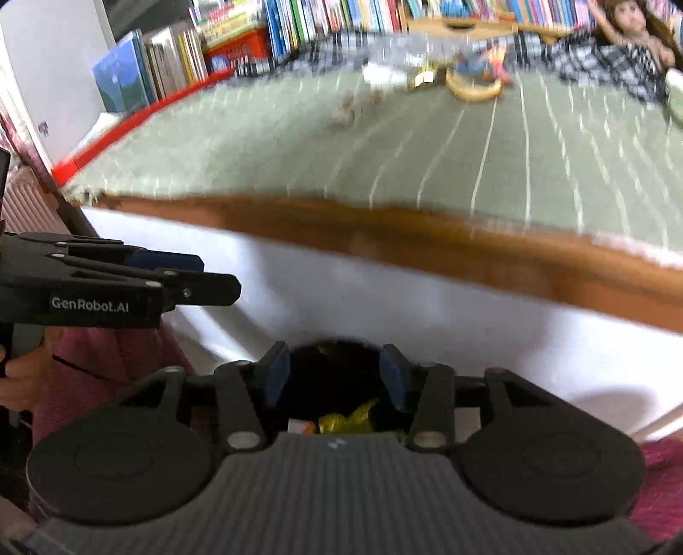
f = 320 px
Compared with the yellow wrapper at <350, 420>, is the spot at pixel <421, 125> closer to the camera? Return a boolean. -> True
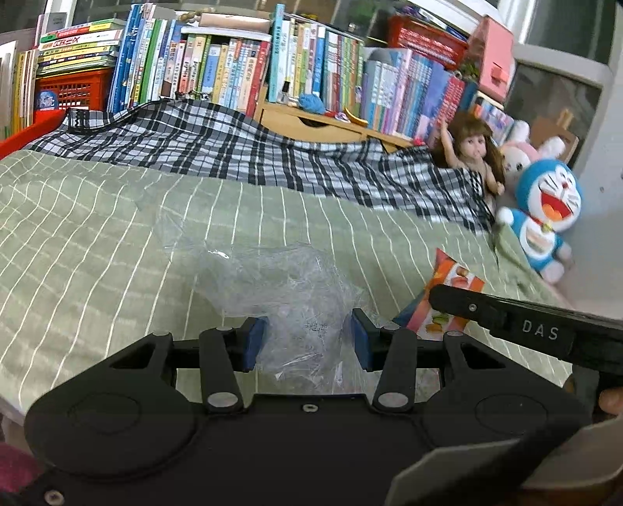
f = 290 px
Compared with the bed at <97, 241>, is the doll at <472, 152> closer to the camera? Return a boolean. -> False
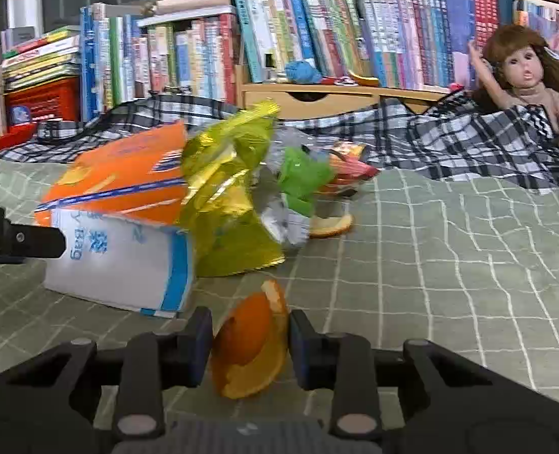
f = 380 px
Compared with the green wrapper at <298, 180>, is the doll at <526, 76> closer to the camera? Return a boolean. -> False
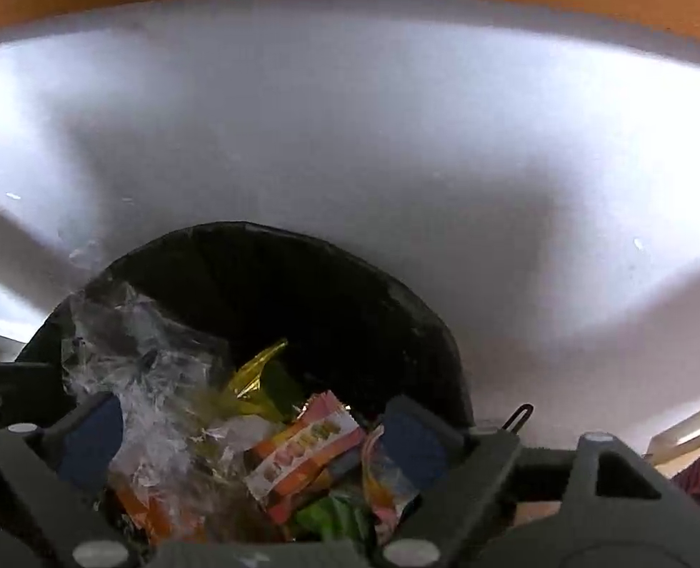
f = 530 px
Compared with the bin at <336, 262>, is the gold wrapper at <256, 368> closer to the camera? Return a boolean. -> False
